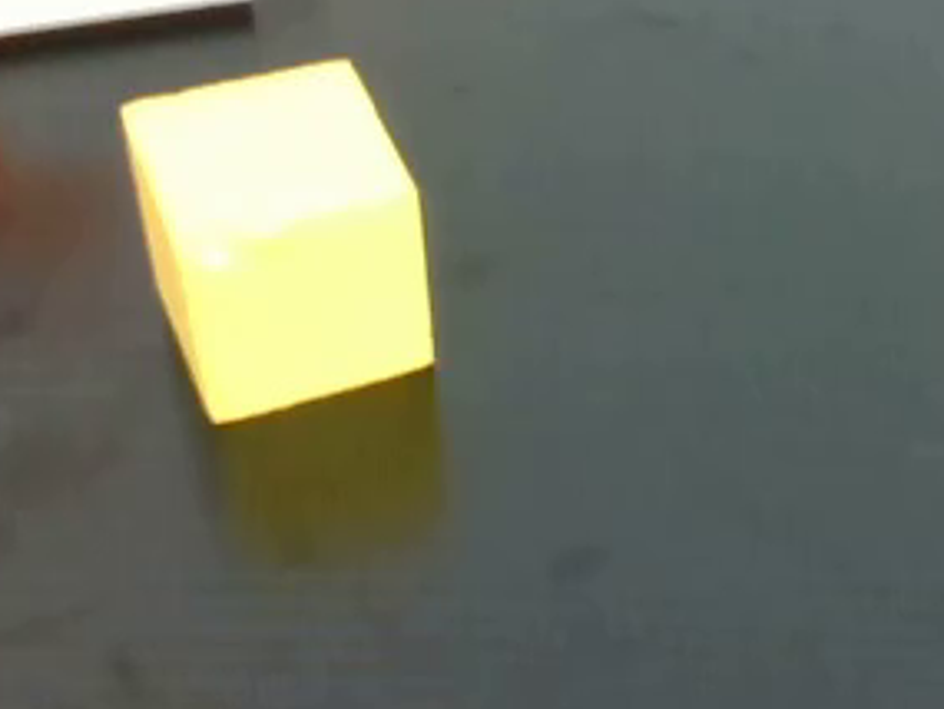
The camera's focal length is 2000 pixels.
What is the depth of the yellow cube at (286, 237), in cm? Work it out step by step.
True span ≈ 5.0 cm
Opposite edges: (251, 78), (321, 395)
Span in the image = √((321 - 251)² + (395 - 78)²) = 325 px
Distance = focal length · true span / span in the image = 2000 · 5.0 / 325 = 30.8 cm
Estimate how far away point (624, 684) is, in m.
0.278
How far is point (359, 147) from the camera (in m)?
0.304
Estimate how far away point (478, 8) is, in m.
0.399
